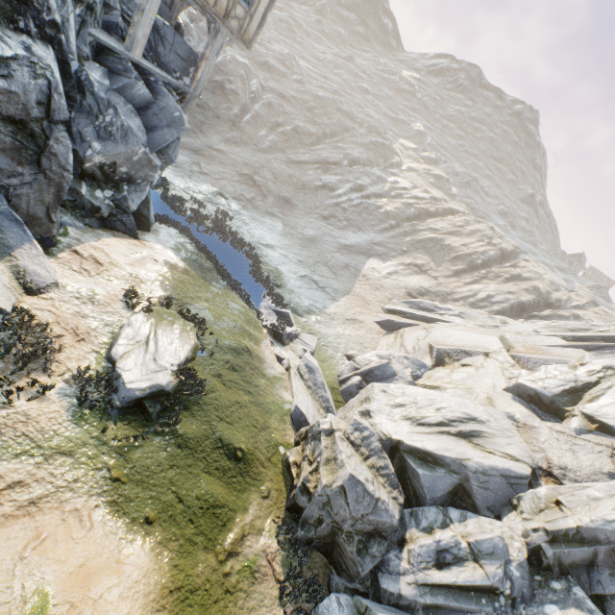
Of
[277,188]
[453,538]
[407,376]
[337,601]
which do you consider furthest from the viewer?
[277,188]

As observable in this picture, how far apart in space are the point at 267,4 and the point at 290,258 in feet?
47.2

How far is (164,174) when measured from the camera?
2292 cm

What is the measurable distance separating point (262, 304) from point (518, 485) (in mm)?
13605

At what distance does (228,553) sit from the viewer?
675 centimetres

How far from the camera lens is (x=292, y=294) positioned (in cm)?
2062

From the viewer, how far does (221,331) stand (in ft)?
39.3

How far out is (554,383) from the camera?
44.3 ft

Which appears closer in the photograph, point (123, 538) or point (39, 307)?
point (123, 538)

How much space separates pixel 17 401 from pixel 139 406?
229cm

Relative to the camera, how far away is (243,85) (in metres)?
35.7

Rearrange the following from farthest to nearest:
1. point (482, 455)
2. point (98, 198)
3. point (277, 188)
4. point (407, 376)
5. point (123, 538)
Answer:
point (277, 188)
point (407, 376)
point (98, 198)
point (482, 455)
point (123, 538)

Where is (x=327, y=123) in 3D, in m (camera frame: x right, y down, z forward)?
(2.75, -25.68, 42.91)

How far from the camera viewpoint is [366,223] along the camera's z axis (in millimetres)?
33562

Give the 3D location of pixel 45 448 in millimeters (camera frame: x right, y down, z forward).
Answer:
(-4867, 2616, 5715)

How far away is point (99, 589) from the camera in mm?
4785

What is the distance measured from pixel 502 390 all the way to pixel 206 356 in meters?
13.6

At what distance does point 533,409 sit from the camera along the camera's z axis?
13297mm

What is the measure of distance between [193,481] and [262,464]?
2352 millimetres

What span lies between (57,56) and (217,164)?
21421 millimetres

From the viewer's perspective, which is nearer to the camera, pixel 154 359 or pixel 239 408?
pixel 154 359

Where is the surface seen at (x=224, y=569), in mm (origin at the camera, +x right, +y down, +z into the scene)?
(-1748, 5505, 6465)

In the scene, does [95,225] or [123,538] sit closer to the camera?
[123,538]
